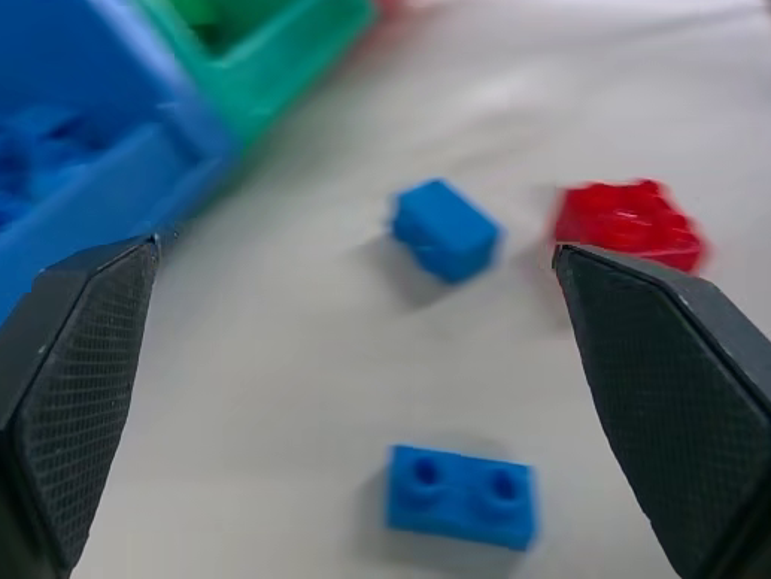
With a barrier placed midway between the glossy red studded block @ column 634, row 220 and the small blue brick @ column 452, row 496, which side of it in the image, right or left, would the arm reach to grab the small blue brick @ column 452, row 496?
left
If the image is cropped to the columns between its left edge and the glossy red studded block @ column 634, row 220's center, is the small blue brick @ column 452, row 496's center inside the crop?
yes
